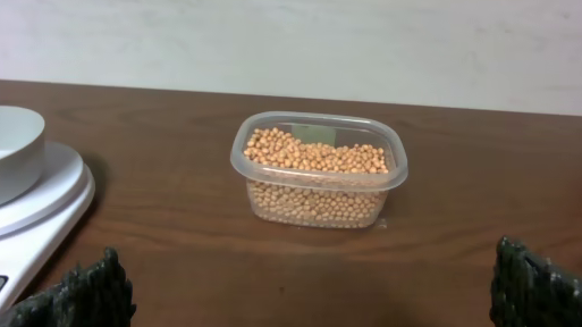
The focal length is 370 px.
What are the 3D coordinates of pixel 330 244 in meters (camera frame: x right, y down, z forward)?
(0.037, 0.074, 0.339)

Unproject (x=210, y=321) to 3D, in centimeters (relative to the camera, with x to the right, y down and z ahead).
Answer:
(-5.8, 11.4, 26.9)

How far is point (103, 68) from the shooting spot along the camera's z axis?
1.958 feet

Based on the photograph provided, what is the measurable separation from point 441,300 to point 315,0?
0.434 meters

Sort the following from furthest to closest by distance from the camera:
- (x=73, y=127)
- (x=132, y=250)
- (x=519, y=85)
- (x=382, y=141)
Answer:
(x=519, y=85), (x=73, y=127), (x=382, y=141), (x=132, y=250)

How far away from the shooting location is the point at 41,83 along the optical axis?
2.011ft

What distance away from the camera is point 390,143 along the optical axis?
1.204 ft

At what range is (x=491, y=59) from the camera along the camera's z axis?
1.881 ft

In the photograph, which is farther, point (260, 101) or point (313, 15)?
point (260, 101)

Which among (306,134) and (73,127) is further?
(73,127)

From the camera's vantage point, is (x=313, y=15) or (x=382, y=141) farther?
(x=313, y=15)

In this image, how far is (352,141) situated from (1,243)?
0.322 m

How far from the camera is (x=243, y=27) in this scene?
0.560m

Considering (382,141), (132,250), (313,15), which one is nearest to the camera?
(132,250)

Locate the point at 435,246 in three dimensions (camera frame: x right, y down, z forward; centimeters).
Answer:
(13.5, 7.8, 34.1)

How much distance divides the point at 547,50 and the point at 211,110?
535 mm

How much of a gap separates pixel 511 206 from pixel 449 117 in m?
0.221

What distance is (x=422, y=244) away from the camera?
342 millimetres

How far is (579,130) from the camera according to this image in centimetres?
56.9

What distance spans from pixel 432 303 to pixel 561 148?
382mm

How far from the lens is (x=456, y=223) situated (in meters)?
0.370

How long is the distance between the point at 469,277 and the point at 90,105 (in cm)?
54.9

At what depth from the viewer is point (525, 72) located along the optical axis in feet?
1.909
